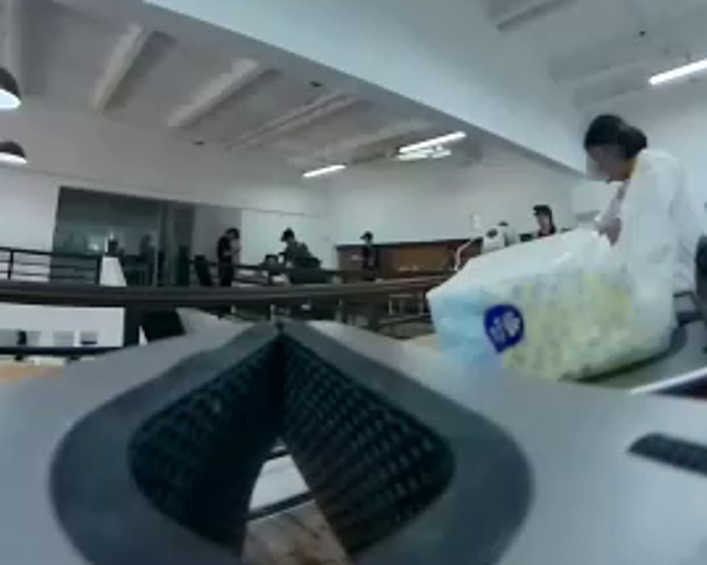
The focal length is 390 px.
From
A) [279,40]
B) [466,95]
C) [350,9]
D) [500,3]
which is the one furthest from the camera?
[500,3]

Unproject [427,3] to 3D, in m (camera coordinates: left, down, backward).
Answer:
(-0.601, -1.860, -2.297)

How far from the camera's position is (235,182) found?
234.84 inches

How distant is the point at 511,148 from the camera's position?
3182 millimetres

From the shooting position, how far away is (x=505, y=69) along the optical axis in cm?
312.8

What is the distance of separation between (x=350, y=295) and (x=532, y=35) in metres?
3.39

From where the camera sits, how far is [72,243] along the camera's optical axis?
4870 mm

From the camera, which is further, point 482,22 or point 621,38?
point 621,38

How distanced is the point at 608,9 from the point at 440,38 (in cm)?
216.3

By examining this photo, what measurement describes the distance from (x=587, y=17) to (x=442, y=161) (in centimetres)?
298.7

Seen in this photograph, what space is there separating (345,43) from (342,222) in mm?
4688

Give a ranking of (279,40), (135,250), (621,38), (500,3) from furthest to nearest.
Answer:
(135,250) > (621,38) > (500,3) > (279,40)

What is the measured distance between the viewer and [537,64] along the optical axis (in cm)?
376.6

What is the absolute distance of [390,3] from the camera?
1997mm

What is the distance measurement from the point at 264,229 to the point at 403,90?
4.31m

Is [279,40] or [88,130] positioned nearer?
[279,40]

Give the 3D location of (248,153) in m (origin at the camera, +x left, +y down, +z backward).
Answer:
(1.632, -1.970, -5.823)

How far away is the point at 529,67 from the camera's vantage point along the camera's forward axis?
3577 millimetres

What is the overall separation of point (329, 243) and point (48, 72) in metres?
4.74

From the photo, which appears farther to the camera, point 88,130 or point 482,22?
point 88,130

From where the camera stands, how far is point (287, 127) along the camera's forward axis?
5.29m

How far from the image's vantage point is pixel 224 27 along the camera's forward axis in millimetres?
1229

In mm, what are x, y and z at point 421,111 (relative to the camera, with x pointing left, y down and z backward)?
(-451, -1010, -2283)
